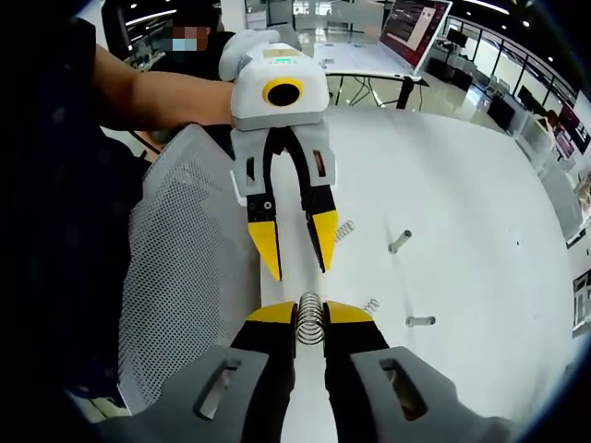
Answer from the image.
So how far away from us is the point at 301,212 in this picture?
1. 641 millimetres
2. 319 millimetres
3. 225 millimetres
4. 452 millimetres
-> 2
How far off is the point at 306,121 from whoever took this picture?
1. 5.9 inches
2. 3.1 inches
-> 1
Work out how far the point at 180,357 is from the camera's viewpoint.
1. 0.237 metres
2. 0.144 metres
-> 2
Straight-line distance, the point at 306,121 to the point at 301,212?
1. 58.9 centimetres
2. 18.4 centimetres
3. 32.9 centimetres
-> 2
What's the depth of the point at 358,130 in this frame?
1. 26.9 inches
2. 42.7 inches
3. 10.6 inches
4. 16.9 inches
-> 4
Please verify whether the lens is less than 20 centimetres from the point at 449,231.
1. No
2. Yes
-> 1
